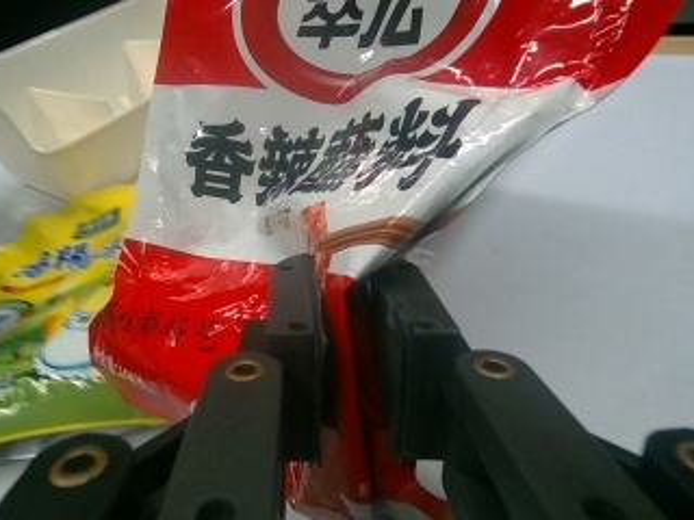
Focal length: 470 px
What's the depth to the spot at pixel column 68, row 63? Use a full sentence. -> From where the picture was taken, the spot at pixel column 68, row 63 is about 399 millimetres away.
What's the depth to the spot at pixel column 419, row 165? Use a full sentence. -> From where the picture was taken, the spot at pixel column 419, row 165 is about 94 millimetres away.
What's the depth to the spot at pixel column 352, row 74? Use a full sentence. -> From where the picture was taken, the spot at pixel column 352, row 74 is about 119 millimetres away.
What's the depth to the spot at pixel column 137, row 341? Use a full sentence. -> From where the picture was taken, the spot at pixel column 137, row 341 is about 127 millimetres away.
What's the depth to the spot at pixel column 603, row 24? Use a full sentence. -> From where the picture was taken, the spot at pixel column 603, row 24 is about 91 millimetres away.
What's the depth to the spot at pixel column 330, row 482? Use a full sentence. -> From where the picture was taken, the spot at pixel column 330, row 482 is about 88 millimetres away.
